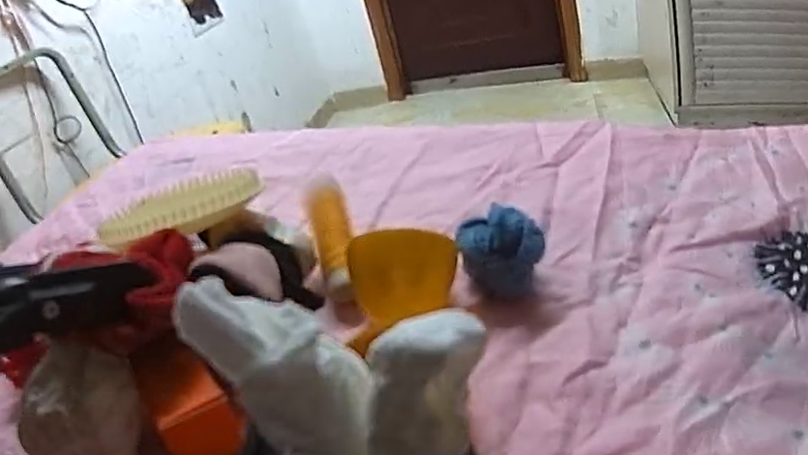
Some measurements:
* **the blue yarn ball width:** 31 mm
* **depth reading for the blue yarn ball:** 208 mm
